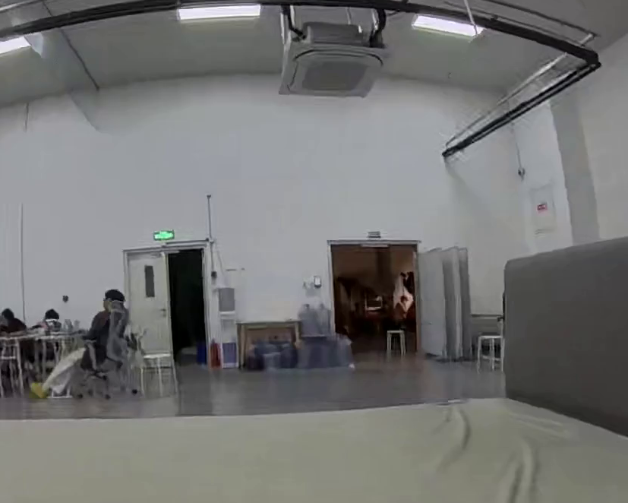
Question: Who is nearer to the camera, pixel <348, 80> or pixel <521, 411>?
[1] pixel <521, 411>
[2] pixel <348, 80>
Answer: 1

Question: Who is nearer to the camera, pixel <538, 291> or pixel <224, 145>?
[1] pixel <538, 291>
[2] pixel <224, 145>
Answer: 1

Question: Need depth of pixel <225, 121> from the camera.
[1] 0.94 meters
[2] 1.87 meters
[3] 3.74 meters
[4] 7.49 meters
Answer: 4

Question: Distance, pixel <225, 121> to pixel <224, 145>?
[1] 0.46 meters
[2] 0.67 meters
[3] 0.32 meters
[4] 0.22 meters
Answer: 1

